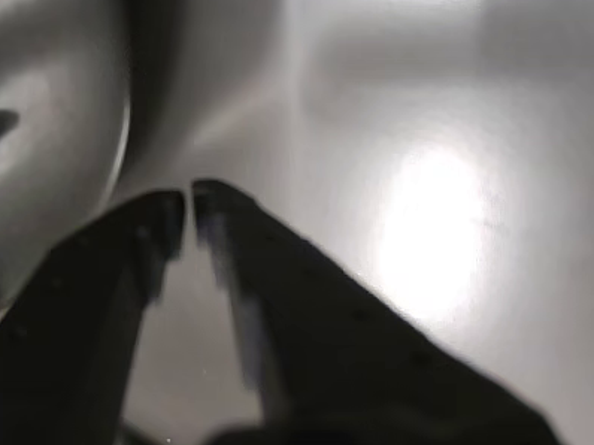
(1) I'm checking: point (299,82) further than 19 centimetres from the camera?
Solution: nope
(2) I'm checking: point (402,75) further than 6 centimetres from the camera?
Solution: yep
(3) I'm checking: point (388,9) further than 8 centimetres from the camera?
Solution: yep
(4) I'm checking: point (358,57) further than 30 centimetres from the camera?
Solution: nope
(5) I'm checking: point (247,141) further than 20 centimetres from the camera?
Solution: nope
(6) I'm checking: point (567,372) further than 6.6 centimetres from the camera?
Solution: yep
